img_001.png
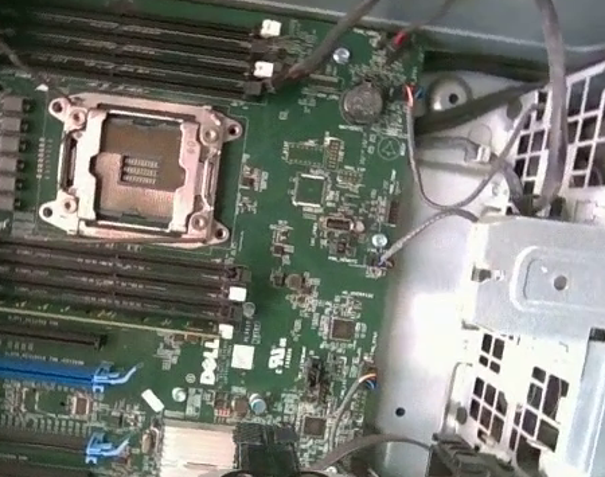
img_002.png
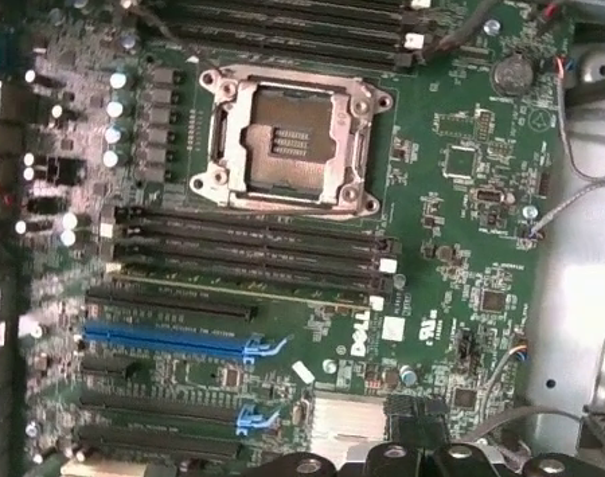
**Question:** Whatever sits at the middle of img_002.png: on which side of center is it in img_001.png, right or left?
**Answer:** left

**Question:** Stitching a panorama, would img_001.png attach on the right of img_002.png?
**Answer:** yes

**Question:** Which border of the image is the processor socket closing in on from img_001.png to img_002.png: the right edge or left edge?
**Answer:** right edge

